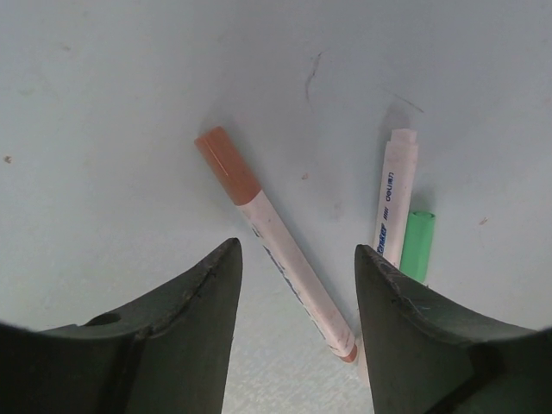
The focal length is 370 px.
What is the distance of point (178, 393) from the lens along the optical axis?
0.074 m

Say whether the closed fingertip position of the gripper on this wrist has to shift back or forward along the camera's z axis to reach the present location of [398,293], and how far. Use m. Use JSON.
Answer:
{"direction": "back", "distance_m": 0.059}

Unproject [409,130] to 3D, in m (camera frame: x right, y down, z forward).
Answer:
(0.053, -0.030, 0.143)

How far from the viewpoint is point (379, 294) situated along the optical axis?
97 mm

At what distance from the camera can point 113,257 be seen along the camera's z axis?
16.2 centimetres

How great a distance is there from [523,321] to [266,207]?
14.8 cm

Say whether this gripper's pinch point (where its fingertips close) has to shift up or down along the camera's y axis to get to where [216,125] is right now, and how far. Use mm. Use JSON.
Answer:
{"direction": "up", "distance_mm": 50}

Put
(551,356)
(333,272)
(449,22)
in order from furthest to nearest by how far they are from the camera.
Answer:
(333,272), (449,22), (551,356)

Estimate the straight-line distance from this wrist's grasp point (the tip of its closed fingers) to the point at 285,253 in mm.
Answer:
13

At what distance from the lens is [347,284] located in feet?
0.560

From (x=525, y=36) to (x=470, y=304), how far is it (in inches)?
4.80

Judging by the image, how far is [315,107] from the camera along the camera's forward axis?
5.73 inches

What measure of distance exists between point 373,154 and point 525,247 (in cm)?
9.0

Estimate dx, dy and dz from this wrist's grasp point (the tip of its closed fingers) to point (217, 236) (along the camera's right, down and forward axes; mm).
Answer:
(-33, -6, 12)

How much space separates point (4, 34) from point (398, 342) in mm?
160

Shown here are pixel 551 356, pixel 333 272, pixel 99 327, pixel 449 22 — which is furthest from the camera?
pixel 333 272

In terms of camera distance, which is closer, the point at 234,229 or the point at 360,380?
the point at 234,229

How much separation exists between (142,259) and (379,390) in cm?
11.0

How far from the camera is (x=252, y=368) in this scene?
18.3 centimetres

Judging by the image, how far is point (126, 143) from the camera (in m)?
0.147

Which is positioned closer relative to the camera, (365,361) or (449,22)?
(449,22)

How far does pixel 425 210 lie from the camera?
16.1 cm

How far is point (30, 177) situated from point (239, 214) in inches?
3.24

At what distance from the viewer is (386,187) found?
15.1cm

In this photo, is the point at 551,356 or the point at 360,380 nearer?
the point at 551,356

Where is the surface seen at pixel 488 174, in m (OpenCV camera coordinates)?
(0.094, -0.014, 0.157)

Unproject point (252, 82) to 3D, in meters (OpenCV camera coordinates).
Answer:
(-0.009, -0.047, 0.142)
